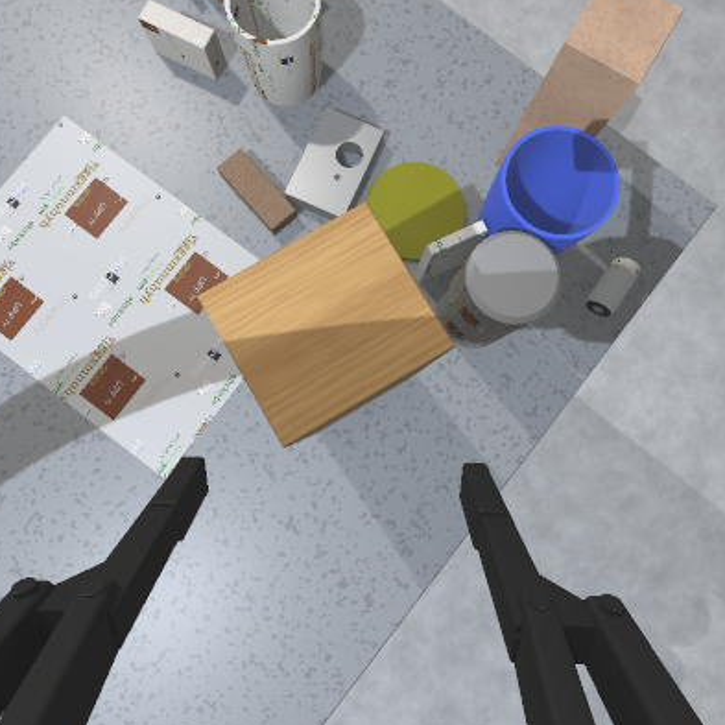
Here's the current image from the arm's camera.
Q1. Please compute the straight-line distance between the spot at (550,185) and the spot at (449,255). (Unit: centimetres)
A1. 11 centimeters

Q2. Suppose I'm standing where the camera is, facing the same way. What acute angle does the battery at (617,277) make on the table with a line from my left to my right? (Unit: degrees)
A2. 55 degrees

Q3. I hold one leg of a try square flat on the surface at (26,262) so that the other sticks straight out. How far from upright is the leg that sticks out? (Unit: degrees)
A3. 0 degrees

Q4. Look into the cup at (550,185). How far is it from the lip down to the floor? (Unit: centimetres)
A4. 11 centimeters

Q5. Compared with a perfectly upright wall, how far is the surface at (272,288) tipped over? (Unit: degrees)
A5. 90 degrees

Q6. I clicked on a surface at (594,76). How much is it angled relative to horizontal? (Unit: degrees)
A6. 90 degrees

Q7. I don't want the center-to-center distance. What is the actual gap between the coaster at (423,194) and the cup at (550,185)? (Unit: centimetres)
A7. 1 centimeter

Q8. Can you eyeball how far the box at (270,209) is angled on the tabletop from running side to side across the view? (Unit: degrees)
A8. 49 degrees

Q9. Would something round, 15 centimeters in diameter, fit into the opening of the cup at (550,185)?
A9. No

